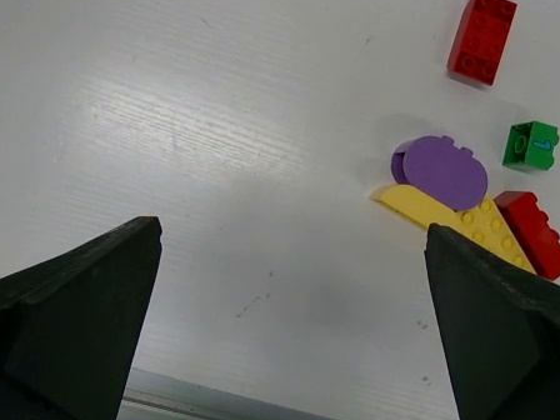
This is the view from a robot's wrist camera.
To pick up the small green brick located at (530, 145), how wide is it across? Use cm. 3.3 centimetres
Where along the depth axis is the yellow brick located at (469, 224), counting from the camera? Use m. 0.345 metres
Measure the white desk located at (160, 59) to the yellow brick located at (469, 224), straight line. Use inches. 9.6 inches
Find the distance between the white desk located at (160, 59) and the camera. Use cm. 34.1 centimetres
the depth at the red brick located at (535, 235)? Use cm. 34.1 centimetres
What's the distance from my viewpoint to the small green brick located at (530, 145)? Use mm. 341 millimetres
